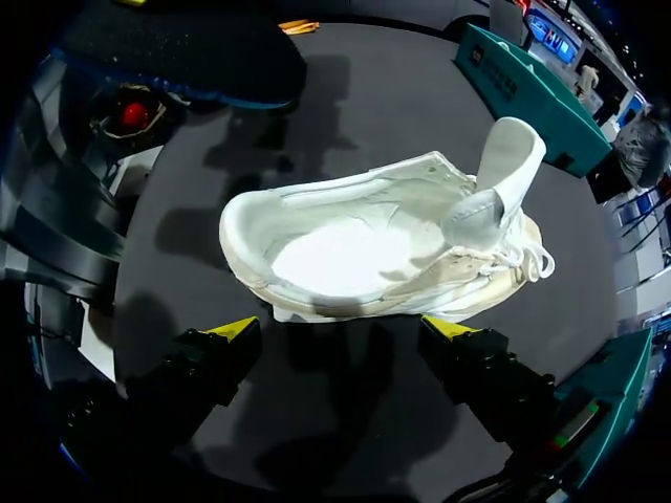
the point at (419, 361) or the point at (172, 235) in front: The point at (419, 361)
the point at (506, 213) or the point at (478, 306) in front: The point at (506, 213)
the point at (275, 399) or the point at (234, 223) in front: The point at (234, 223)
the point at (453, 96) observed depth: 0.320 m
